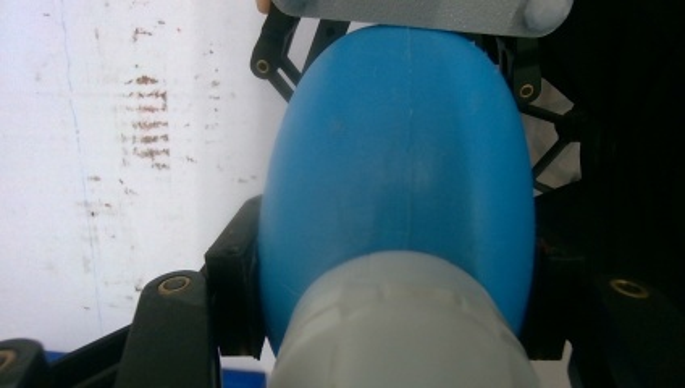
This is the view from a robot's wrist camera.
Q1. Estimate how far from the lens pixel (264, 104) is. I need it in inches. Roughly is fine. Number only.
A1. 13

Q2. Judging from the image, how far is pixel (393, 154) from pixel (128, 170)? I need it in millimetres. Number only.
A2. 364

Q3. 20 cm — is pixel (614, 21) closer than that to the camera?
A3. no

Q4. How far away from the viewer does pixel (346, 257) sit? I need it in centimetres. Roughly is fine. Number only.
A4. 7

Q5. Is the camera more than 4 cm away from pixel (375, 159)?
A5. yes

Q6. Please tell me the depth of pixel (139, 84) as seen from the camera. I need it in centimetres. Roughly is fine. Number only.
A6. 33

